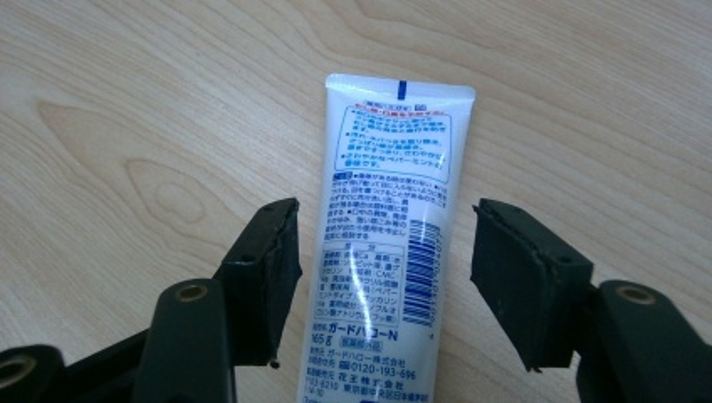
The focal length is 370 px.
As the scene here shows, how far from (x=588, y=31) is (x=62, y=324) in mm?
251

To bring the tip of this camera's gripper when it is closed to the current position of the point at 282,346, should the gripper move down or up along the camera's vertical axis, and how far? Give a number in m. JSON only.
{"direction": "down", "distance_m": 0.047}

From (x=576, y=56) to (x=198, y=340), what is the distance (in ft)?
0.589

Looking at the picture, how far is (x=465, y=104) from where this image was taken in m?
0.145

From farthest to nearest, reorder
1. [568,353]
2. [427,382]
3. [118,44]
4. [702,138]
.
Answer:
[118,44], [702,138], [427,382], [568,353]

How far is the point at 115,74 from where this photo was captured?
171mm

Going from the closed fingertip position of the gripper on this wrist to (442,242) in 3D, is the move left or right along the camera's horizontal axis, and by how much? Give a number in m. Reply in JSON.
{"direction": "right", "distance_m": 0.021}

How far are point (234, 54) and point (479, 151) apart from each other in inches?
4.69

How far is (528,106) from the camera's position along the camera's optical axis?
0.153 m

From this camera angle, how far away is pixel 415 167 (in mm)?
128

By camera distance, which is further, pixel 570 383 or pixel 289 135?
pixel 289 135

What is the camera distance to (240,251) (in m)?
0.073

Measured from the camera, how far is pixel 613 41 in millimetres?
159

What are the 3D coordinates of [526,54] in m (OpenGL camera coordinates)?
(0.075, 0.065, -0.160)

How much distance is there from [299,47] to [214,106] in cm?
4.7

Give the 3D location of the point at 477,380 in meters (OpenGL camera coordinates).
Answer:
(0.043, -0.063, -0.127)

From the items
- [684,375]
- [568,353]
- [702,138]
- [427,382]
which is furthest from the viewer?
[702,138]

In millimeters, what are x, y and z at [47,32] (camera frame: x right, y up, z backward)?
(-152, 83, -180)

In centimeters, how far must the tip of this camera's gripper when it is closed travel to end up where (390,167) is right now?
2.4

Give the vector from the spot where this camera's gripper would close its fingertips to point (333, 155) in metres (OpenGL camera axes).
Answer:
(-0.017, 0.023, -0.022)

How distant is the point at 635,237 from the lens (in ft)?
0.447

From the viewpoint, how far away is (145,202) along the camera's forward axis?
0.153 meters

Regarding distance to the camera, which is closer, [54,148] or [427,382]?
[427,382]

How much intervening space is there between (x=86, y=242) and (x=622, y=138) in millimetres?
223

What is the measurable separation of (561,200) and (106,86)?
20.6 centimetres

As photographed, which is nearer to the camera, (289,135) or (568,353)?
(568,353)

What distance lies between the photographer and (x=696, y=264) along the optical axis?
133 mm
